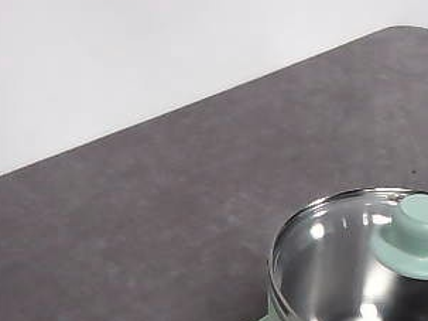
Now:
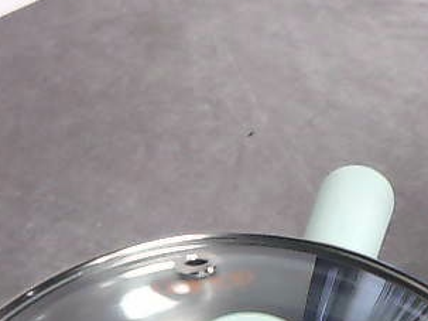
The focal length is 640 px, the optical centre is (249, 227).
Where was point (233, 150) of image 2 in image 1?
[401, 180]
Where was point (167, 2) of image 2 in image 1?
[360, 79]
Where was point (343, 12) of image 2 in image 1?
out of view
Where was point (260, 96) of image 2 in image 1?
[423, 148]
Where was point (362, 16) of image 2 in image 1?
out of view
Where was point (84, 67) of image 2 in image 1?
[301, 118]
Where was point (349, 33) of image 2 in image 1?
out of view
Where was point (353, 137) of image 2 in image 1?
out of view
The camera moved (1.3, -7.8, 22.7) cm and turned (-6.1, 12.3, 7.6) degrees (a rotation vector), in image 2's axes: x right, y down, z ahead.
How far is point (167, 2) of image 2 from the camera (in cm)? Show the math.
Same point in image 1: (360, 79)
Lens distortion: small
With the camera's turn undone = (360, 79) rotated by (6.1, -12.3, -7.6) degrees = (198, 2)
Disparity in x = 198 − 167 = 31 px
Pixels from centre = 198 − 249 = -51 px
Depth = (focal length × move right − pixels from centre × move ahead) ÷ disparity = (640 × 1.3 − (-51) × 22.7) ÷ 31 = (832 − (-1157.7)) ÷ 31 = 1989.7 ÷ 31 = 64.2 cm
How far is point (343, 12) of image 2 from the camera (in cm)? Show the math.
Same point in image 1: out of view, so can't triangulate
Depth ≈ 65.0 cm
